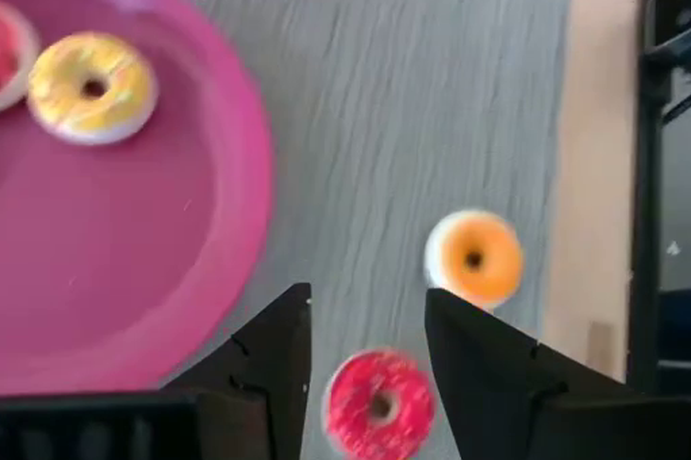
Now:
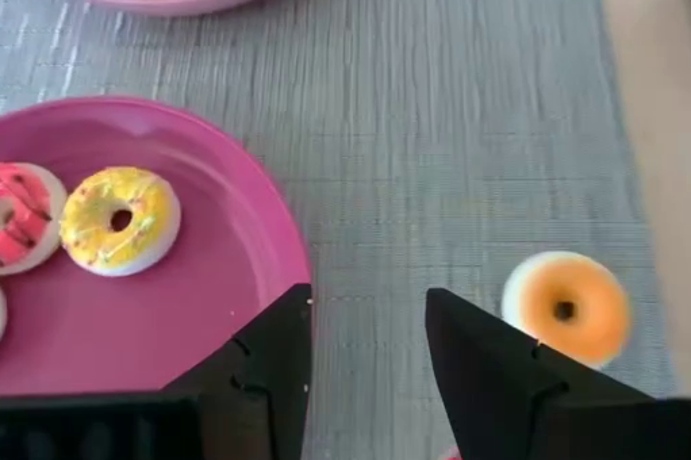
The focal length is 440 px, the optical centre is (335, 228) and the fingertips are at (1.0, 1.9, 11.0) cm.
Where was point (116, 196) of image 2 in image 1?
[95, 64]
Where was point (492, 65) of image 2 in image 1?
[465, 45]
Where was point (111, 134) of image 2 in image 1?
out of view
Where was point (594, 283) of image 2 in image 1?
[500, 240]
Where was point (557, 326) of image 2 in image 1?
[466, 272]
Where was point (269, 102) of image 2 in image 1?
[262, 9]
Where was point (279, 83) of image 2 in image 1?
out of view
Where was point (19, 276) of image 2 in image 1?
out of view
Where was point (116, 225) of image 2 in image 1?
[89, 93]
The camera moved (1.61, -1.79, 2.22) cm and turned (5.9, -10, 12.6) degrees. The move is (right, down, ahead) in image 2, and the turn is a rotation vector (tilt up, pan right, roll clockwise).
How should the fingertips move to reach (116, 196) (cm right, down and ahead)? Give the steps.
Same point in image 1: (95, 64)
Lens distortion: small
Without the rotation = (95, 64) rotated by (-5.9, 10, -12.6) degrees = (169, 166)
Disparity in x = 169 − 116 = 53 px
Pixels from centre = 169 − 335 = -166 px
Depth = (focal length × move right − pixels from centre × move ahead) / disparity = (440 × 1.61 − (-166) × 2.22) / 53 = (708.4 − (-368.52)) / 53 = 1076.92 / 53 = 20.3 cm
Right of the camera = (x − centre x) × depth / focal length = (116 − 335) × 20.3 / 440 = -10.1 cm
Down from the camera = (y − centre y) × depth / focal length = (196 − 228) × 20.3 / 440 = -1.5 cm
From the fingertips = (right, down, depth) − fingertips = (-10.1, -1.5, 20.3) − (1.0, 1.9, 11.0) = (-11.1, -3.4, 9.3) cm
Is that point where the fingertips would close? no
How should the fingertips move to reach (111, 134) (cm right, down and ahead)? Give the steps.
Same point in image 1: out of view, so can't triangulate
Depth ≈ 22.9 cm
Right of the camera ≈ -11.8 cm
Down from the camera ≈ -5.0 cm
From the fingertips = (right, down, depth) − fingertips = (-11.8, -5.0, 22.9) − (1.0, 1.9, 11.0) = (-12.8, -6.9, 11.9) cm
Is that point where the fingertips would close? no
